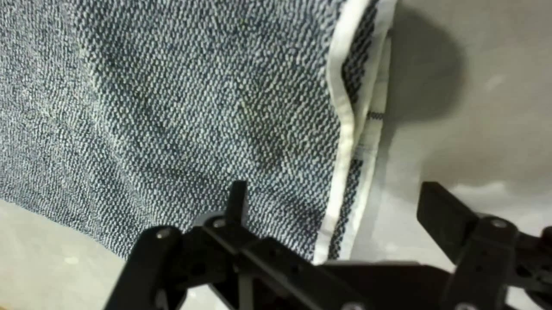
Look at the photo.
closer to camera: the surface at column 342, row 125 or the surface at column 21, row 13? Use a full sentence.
For the surface at column 342, row 125 versus the surface at column 21, row 13, closer to the camera is the surface at column 342, row 125.
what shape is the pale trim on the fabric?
long narrow strip, slightly wavy
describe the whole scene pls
A speckled blue-grey cloth with white edging lies on a pale, slightly shiny surface. It looks folded, with its edges stacked along the right side. Two black gripper fingers reach in from the bottom, the left one over the cloth and the right one over the bare surface.
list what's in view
folded cloth, pale surface, black gripper fingers
